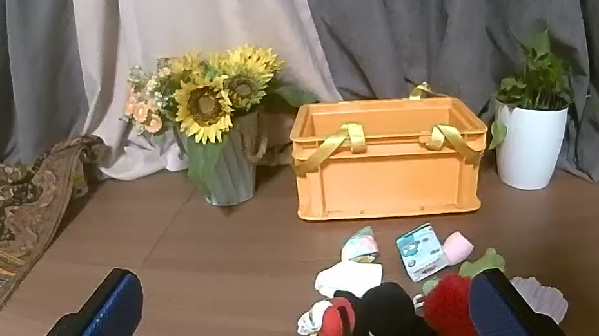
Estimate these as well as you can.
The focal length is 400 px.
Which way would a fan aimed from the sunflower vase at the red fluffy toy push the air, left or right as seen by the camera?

right

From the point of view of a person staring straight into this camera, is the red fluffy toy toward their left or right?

left

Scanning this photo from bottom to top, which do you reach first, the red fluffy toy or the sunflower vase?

the red fluffy toy

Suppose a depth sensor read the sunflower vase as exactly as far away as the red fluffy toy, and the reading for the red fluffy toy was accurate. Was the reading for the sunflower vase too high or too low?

too low

